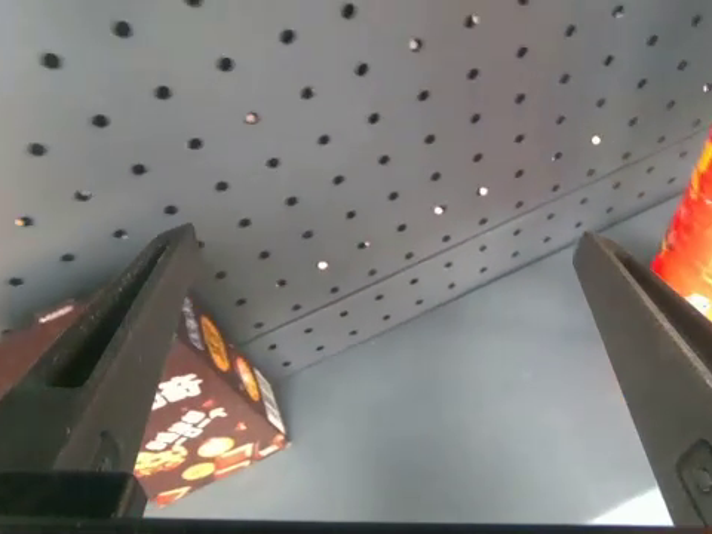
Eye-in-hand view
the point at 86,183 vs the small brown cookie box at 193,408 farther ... The small brown cookie box at 193,408.
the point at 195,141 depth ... 19 centimetres.
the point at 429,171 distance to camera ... 25 centimetres.
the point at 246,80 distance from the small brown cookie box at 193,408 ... 15 centimetres.
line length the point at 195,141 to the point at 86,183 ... 4 centimetres.
